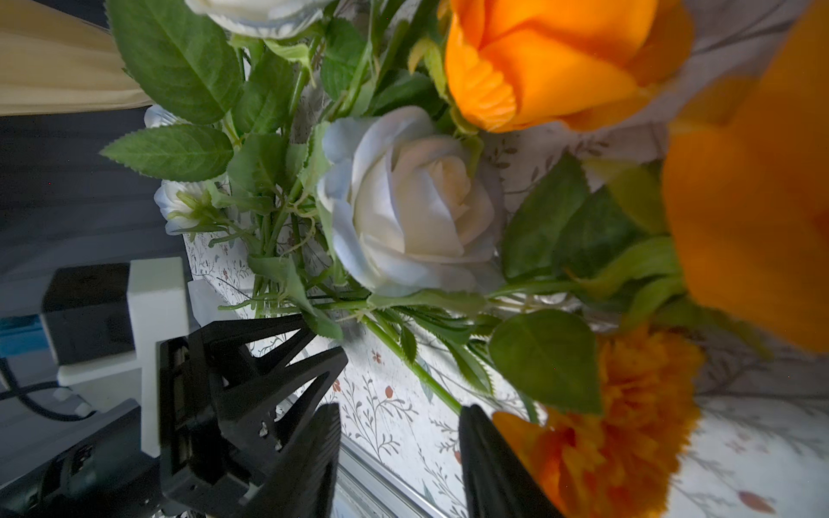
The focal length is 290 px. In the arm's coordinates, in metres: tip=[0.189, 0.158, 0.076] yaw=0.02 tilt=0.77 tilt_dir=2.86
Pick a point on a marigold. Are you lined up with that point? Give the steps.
Marigold: pixel (628, 404)
Spot straight below the gripper: (486, 347)
Error right in the image ≈ 0.053 m
Error up in the image ≈ 0.012 m (as if seen from straight overhead; perspective puts the point's pixel below the landing spot)
Image right, in the arm's axes = (cos(yaw), sin(yaw)) = (cos(0.02), sin(0.02)) = (1.000, 0.020)
Image up, in the arm's axes = (-sin(yaw), cos(yaw)) = (-0.020, 1.000)
Move = error right * image right + error up * image up = 0.053 * (1.000, 0.020) + 0.012 * (-0.020, 1.000) = (0.053, 0.013) m
Target = tip + move = (0.189, 0.158) + (0.053, 0.013) = (0.242, 0.171) m
Distance to move = sqrt(0.053^2 + 0.013^2) = 0.055 m
Lined up (within 0.02 m)? 0.055 >= 0.02, so no
